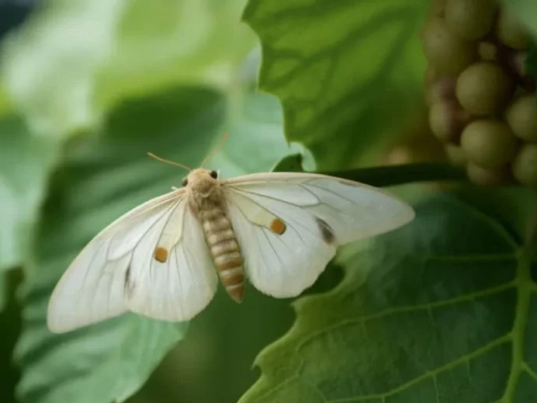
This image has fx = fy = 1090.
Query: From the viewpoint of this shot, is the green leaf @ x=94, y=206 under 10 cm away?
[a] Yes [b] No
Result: [b]
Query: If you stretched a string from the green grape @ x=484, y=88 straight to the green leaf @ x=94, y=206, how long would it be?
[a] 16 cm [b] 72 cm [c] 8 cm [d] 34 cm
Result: [c]
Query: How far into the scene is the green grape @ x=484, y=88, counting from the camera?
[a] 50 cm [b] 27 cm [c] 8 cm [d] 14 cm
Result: [d]
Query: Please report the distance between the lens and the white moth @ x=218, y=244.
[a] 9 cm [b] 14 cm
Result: [b]
